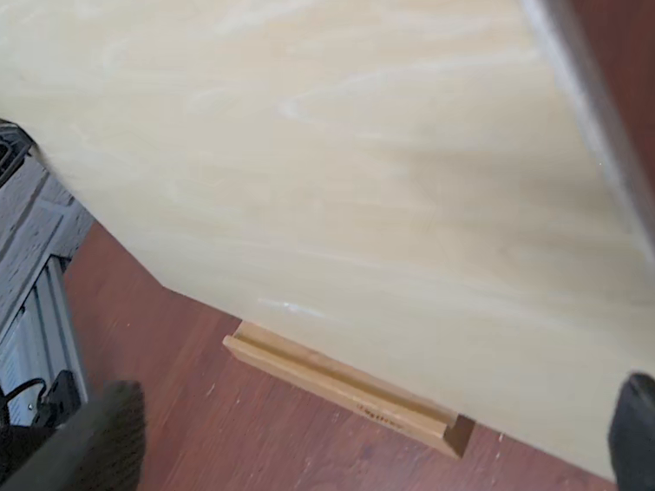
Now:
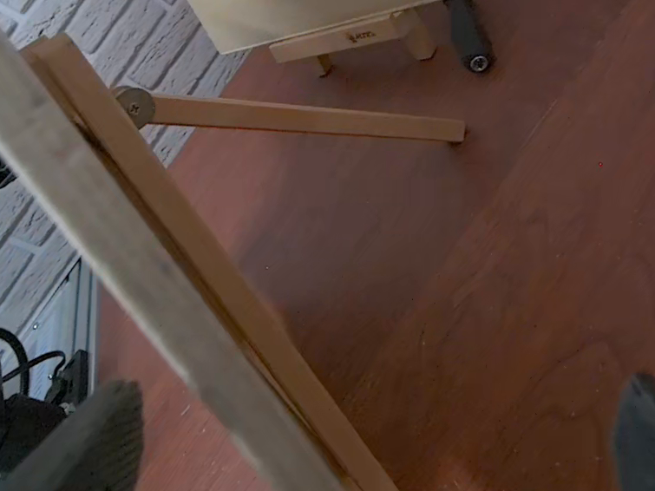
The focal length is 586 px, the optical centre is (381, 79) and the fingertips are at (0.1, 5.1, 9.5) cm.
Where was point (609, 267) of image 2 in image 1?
[631, 143]
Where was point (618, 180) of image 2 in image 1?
[623, 69]
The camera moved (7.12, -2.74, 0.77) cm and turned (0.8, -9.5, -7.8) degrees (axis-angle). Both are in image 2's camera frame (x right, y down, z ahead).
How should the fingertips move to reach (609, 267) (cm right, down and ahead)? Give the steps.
Same point in image 1: (631, 143)
Lens distortion: small
Without the rotation = (631, 143) rotated by (-0.8, 9.5, 7.8) degrees = (743, 201)
Parallax in x = 743 - 609 = 134 px
Pixels from centre = 743 - 381 = 362 px
Depth = (focal length * move right - pixels from centre * move ahead) / parallax = (586 * 7.12 - 362 * 0.77) / 134 = (4172.32 - 278.74) / 134 = 3893.58 / 134 = 29.1 cm
Right of the camera: about 11.4 cm
Down from the camera: about 8.7 cm
Offset = (right, down, depth) - fingertips = (11.4, 8.7, 29.1) - (0.1, 5.1, 9.5) = (11.3, 3.6, 19.6) cm
Between the fingers? no
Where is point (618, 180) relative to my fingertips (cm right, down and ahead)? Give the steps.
Same point in image 1: (623, 69)
Lens distortion: small
Without the rotation = (623, 69) rotated by (-0.8, 9.5, 7.8) degrees = (745, 120)
Parallax in x = 745 - 618 = 127 px
Pixels from centre = 745 - 381 = 364 px
Depth = (focal length * move right - pixels from centre * move ahead) / parallax = (586 * 7.12 - 364 * 0.77) / 127 = (4172.32 - 280.28) / 127 = 3892.04 / 127 = 30.6 cm
Right of the camera: about 12.5 cm
Down from the camera: about 4.9 cm
Offset = (right, down, depth) - fingertips = (12.5, 4.9, 30.6) - (0.1, 5.1, 9.5) = (12.4, -0.2, 21.1) cm
Between the fingers? no
